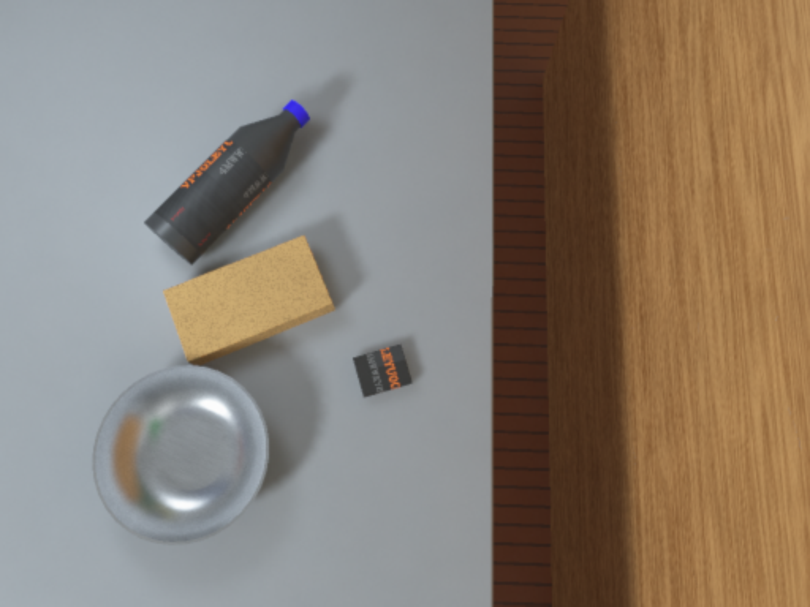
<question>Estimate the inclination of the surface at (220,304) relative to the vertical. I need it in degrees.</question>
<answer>90</answer>
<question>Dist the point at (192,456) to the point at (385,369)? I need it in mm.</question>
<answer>221</answer>
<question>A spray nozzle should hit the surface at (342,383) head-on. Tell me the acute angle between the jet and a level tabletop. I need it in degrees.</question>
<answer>90</answer>
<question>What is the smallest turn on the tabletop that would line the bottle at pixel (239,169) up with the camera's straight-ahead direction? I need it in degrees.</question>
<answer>40</answer>
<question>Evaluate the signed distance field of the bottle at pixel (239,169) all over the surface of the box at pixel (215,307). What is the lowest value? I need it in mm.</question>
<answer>17</answer>
